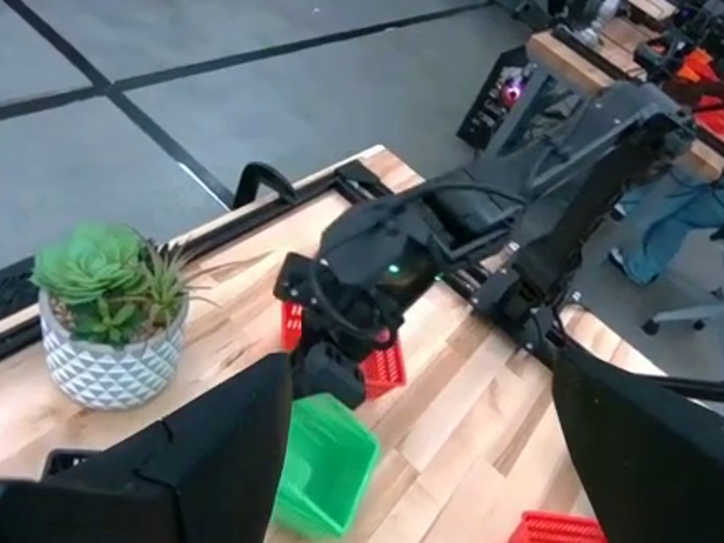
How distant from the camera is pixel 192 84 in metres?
2.554

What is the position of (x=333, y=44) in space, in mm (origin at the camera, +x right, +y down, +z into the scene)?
(-173, -1401, 3354)

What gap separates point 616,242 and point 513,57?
1086 mm

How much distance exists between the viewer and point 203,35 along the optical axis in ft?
9.481

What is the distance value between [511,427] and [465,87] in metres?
3.236

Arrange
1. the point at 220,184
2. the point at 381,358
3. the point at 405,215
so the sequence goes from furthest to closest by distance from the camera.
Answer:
the point at 220,184 > the point at 381,358 > the point at 405,215

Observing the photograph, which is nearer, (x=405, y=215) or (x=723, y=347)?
(x=405, y=215)

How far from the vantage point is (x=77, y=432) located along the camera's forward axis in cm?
54.6

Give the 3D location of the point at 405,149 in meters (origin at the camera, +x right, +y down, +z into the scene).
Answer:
(0.229, -0.640, 2.843)

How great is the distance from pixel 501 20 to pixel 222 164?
11.857 feet

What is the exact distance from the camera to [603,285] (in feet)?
8.647

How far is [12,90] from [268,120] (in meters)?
1.027

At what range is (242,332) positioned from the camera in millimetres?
692

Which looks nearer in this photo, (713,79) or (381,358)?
(381,358)

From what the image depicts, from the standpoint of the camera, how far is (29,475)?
0.505 m

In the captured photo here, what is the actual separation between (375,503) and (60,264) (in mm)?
409

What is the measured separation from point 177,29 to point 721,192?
2713 mm

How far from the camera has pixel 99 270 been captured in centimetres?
49.2

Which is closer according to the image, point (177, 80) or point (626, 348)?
point (626, 348)

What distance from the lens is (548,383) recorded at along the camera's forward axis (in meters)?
0.818

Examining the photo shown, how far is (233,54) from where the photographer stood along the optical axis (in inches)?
112.85

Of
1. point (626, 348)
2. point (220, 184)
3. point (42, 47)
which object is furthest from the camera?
point (42, 47)

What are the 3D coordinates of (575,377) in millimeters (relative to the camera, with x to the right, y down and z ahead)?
(39, 19, 96)
